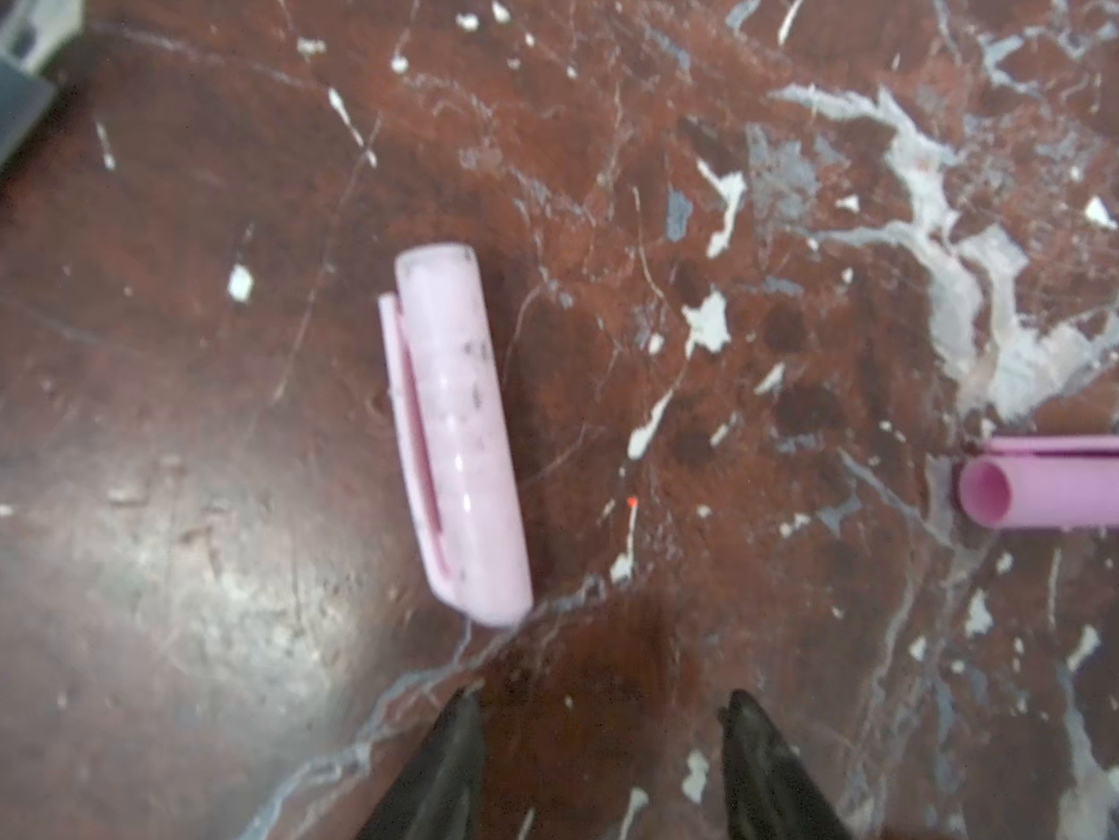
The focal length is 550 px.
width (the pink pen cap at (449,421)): 19 mm
